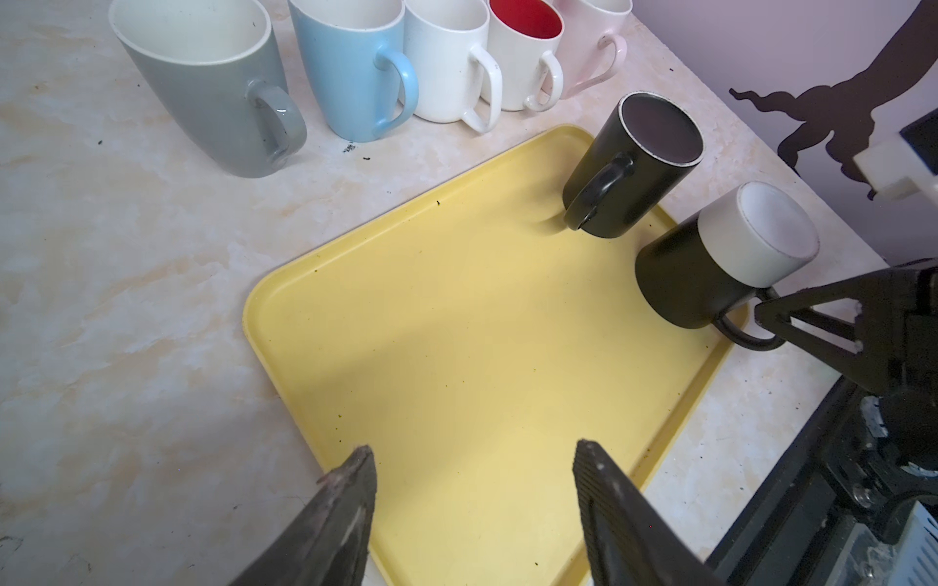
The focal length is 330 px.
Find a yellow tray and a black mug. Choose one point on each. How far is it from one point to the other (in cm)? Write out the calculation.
Yellow tray: at (460, 338), depth ≈ 25.4 cm
Black mug: at (646, 149), depth ≈ 24.9 cm
Gap in the image plane ≈ 19.5 cm
Depth gap = 25.4 - 24.9 = 0.5 cm
Straight-line distance = √(gap in the image plane² + depth gap²) = √(19.5² + 0.5²) = 19.5 cm
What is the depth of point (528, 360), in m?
0.26
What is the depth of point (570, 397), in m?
0.25
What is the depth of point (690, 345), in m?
0.30
